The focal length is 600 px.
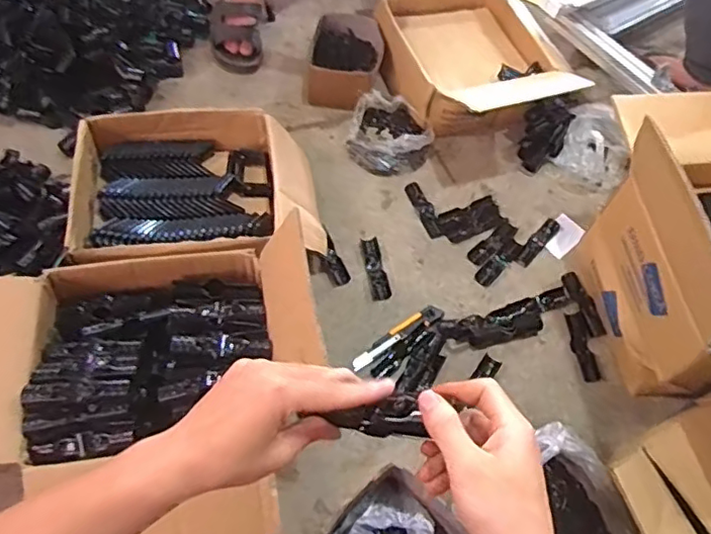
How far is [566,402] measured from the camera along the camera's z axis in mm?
975

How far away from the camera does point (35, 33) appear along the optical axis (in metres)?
1.21

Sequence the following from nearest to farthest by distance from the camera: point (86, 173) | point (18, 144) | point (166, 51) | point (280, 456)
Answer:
point (280, 456) < point (86, 173) < point (18, 144) < point (166, 51)

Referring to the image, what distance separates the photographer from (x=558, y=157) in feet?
4.16

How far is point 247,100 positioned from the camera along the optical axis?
4.246 ft

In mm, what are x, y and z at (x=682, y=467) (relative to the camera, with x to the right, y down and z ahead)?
(453, 278, 820)

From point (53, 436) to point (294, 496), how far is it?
1.073ft

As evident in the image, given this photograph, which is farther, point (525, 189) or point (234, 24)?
point (234, 24)

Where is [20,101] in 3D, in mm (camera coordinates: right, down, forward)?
(-651, -322, 1198)

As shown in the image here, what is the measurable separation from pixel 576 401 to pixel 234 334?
563 mm

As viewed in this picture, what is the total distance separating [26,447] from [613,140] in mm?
1229

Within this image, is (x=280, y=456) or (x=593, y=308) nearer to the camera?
(x=280, y=456)

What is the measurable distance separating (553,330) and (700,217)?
0.35m

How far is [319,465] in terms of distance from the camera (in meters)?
0.87

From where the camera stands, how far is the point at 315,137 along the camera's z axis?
1.25 metres

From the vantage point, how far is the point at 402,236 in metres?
1.13

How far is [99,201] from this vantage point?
104.4 cm

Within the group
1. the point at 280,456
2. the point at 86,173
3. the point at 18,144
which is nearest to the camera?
the point at 280,456

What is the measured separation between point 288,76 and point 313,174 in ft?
1.06

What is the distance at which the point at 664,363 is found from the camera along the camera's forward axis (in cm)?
87.9

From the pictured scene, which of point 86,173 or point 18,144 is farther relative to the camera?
point 18,144

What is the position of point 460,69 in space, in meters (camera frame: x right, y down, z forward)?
(0.229, -0.429, 1.302)

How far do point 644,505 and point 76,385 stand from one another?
709 mm
